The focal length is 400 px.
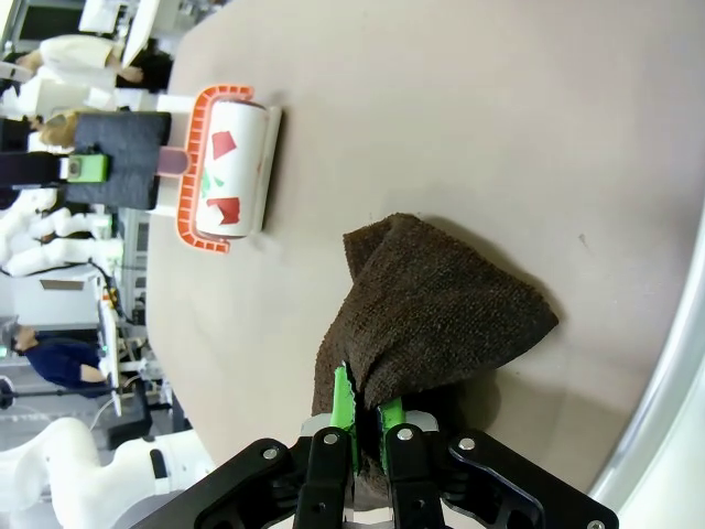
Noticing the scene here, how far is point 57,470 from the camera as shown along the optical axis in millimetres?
491

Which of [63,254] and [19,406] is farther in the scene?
[19,406]

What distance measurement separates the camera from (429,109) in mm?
201

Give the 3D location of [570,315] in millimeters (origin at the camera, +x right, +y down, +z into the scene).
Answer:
(88, 18, 146)

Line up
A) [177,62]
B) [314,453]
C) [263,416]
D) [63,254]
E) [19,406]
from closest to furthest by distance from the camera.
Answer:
1. [314,453]
2. [263,416]
3. [177,62]
4. [63,254]
5. [19,406]

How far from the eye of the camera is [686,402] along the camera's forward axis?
10.3 cm

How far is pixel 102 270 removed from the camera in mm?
1754

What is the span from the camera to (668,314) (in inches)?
4.48

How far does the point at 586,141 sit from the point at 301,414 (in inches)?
10.47

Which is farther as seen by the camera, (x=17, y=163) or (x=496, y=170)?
(x=17, y=163)

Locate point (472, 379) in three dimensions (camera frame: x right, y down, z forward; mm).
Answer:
(57, 51, 183)

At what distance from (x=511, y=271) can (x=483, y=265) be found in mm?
22

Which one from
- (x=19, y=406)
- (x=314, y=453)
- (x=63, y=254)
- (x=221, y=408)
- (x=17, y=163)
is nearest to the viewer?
(x=314, y=453)

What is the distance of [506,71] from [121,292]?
2.038 metres

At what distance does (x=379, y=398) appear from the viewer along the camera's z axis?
0.118 metres

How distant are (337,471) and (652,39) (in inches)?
7.37

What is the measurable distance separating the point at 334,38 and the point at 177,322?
0.457m

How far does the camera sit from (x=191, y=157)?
0.303m

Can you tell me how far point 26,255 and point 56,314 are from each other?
11.176 ft

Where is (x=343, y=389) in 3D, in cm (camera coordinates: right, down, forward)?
(-0.3, 3.7, 12.4)

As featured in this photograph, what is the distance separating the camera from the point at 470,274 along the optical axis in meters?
0.144

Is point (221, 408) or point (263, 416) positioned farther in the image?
point (221, 408)

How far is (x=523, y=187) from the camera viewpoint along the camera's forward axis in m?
0.162
